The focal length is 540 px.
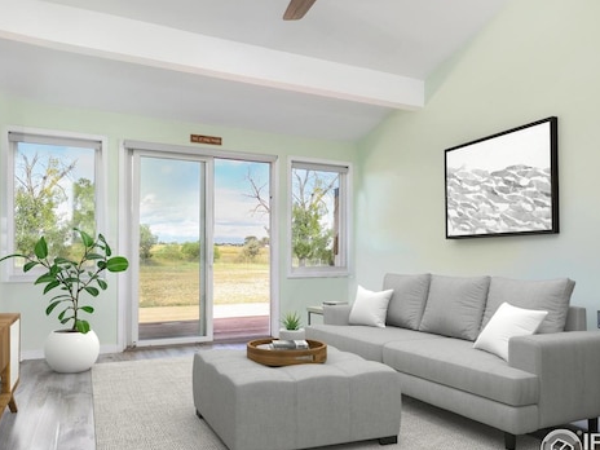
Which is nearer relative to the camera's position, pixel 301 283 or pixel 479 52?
pixel 479 52

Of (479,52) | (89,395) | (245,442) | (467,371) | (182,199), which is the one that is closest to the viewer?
(245,442)

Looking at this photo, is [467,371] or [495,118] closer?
[467,371]

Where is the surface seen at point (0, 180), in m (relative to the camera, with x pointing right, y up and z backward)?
(-2.70, 0.40, -4.78)

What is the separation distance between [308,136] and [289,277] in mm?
1685

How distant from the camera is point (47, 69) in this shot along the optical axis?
4503mm

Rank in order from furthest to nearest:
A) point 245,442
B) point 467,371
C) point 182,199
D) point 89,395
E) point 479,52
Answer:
point 182,199, point 479,52, point 89,395, point 467,371, point 245,442

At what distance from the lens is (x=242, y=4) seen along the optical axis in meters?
3.97

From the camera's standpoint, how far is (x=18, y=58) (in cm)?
432

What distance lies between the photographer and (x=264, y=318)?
6841 mm

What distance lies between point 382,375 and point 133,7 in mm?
3035

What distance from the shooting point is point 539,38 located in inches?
159

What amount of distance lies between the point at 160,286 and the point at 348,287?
2.30 meters

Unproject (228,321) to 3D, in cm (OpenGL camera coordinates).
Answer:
(-91, -121, -679)

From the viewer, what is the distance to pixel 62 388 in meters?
3.99

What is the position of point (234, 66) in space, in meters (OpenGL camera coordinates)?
(-0.54, 1.30, -4.40)

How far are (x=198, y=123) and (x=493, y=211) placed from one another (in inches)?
124

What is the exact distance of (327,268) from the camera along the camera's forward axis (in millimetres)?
6632

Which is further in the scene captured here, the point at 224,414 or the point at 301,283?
the point at 301,283

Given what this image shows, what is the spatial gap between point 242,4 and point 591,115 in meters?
2.56

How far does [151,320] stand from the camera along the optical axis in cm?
565

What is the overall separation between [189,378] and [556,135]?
3323 millimetres

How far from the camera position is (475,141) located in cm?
460
